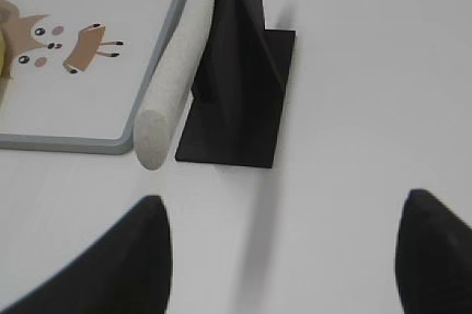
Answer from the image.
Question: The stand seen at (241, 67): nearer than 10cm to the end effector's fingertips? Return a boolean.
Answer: False

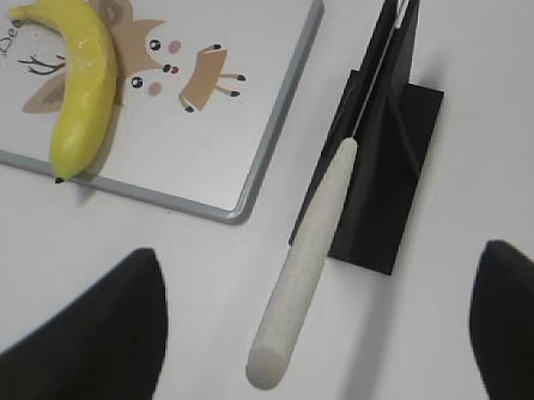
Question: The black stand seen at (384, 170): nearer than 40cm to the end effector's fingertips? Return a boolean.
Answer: True

